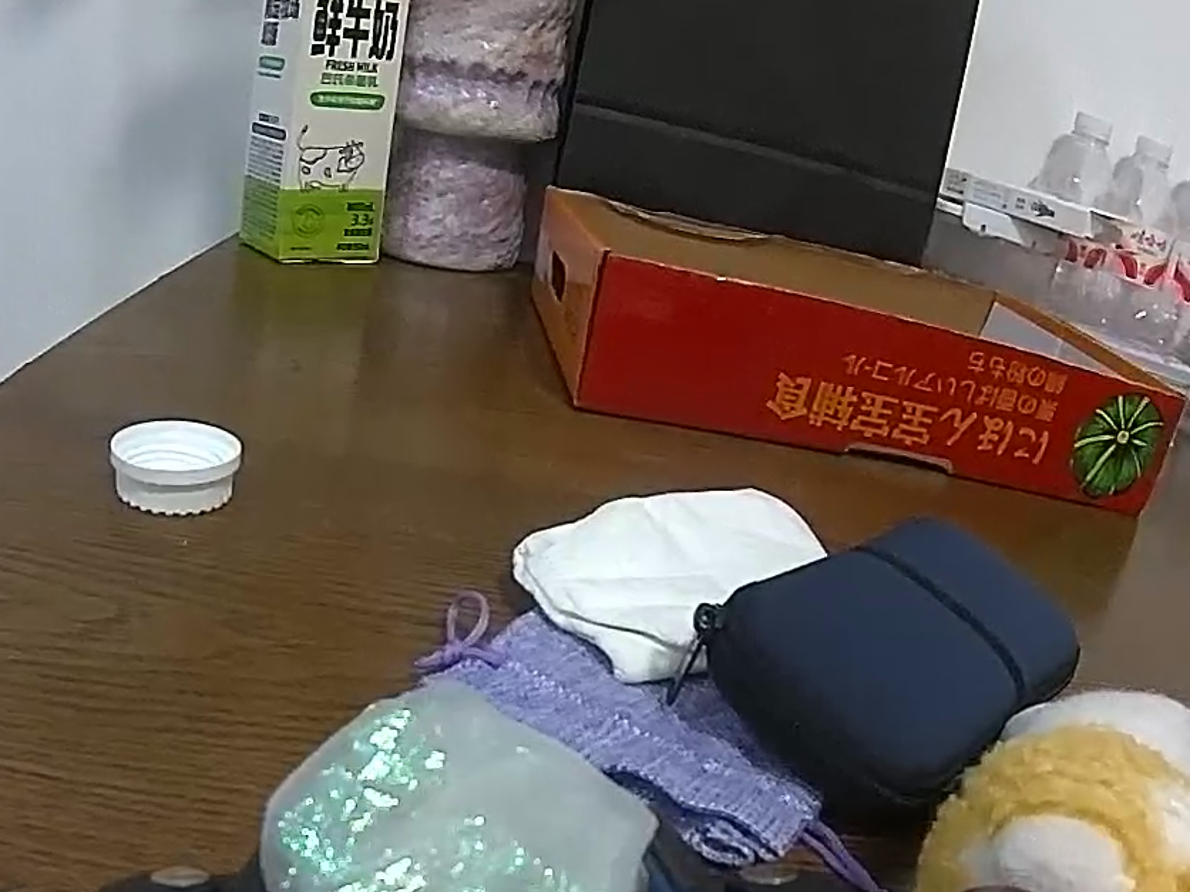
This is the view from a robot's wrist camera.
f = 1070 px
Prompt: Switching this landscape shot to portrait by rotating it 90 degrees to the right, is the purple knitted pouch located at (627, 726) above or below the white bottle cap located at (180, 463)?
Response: below

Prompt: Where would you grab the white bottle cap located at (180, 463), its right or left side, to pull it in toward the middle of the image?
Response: right

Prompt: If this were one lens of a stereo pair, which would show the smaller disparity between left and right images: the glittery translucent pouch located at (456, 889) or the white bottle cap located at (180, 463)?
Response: the white bottle cap

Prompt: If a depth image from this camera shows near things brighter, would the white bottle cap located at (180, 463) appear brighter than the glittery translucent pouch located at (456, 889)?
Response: no

